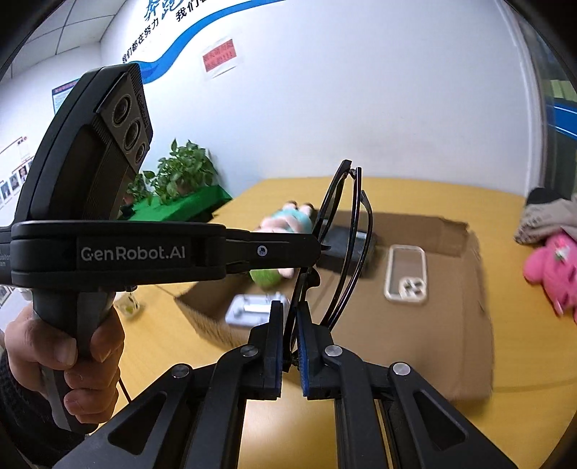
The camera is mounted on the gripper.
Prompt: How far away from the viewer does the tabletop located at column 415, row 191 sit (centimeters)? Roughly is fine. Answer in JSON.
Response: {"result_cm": 66}

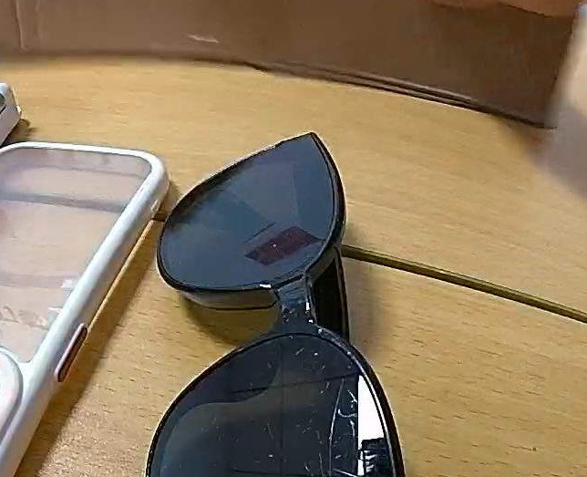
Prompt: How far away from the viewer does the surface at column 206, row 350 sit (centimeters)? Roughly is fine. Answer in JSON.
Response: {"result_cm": 15}

